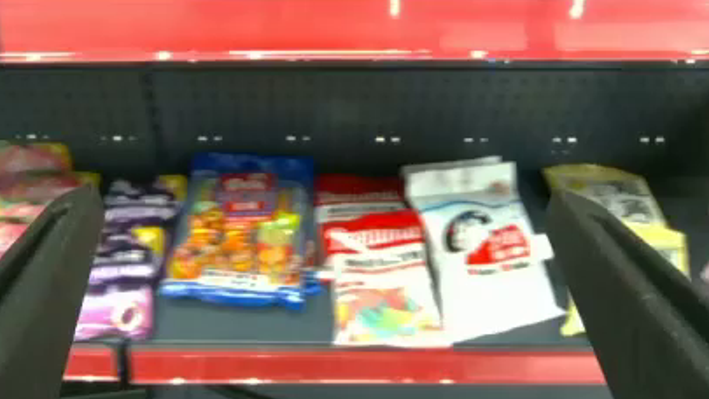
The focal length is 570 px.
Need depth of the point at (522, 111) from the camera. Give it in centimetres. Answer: About 80.1 centimetres.
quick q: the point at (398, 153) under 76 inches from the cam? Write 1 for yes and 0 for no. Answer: 1
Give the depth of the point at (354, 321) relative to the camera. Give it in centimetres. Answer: The point at (354, 321) sits about 64.1 centimetres away.
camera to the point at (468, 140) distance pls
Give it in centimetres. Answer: Depth: 82.1 centimetres.
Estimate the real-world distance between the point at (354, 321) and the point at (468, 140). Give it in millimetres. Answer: It comes to 321 millimetres.
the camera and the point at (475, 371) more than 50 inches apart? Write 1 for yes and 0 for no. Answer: 0
